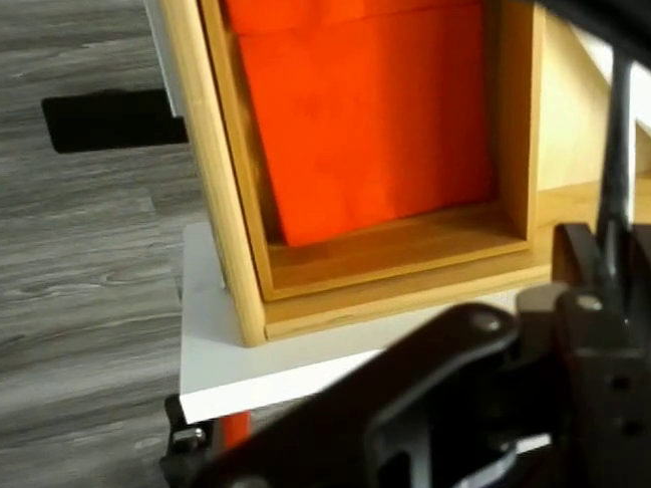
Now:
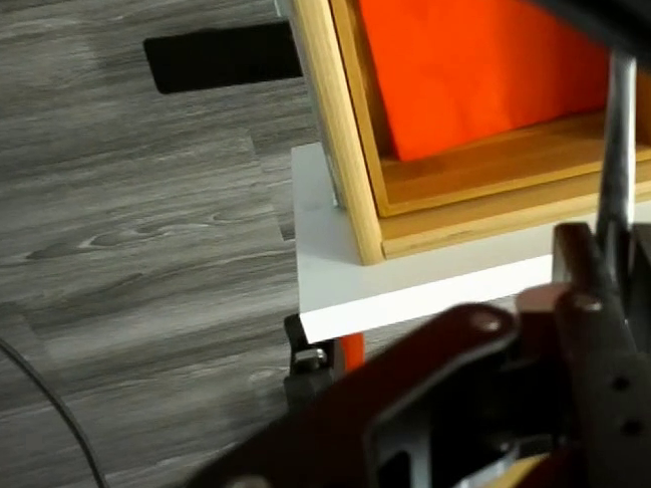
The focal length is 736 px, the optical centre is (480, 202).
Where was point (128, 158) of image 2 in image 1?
[18, 215]
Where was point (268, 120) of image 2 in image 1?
[170, 181]
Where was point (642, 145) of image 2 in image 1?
[513, 236]
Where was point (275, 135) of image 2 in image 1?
[176, 196]
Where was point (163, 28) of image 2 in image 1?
[64, 87]
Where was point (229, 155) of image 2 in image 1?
[127, 215]
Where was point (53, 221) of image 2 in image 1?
out of view
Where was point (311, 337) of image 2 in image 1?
[190, 418]
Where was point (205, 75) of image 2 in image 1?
[106, 135]
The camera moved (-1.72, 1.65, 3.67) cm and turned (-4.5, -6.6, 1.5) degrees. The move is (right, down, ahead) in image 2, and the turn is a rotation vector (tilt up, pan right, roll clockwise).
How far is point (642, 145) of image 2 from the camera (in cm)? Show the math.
Same point in image 1: (513, 236)
Lens distortion: small
Corrected for the turn = (513, 236) rotated by (4.5, 6.6, -1.5) degrees = (599, 176)
Parallax in x = 599 - 642 = -43 px
Pixels from centre = 599 - 480 = 119 px
Depth = (focal length * move right - pixels from centre * move ahead) / parallax = (736 * (-1.72) - 119 * 3.67) / (-43) = (-1265.92 - 436.73) / (-43) = -1702.65 / (-43) = 39.6 cm
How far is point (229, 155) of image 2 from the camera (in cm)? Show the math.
Same point in image 1: (127, 215)
Lens distortion: small
Corrected for the turn = (127, 215) rotated by (4.5, 6.6, -1.5) degrees = (226, 166)
Parallax in y = 166 - 155 = 11 px
Pixels from centre = 166 - 202 = -36 px
Depth = (focal length * move down - pixels from centre * move ahead) / parallax = (736 * 1.65 - (-36) * 3.67) / 11 = (1214.4 - (-132.12)) / 11 = 1346.52 / 11 = 122.4 cm
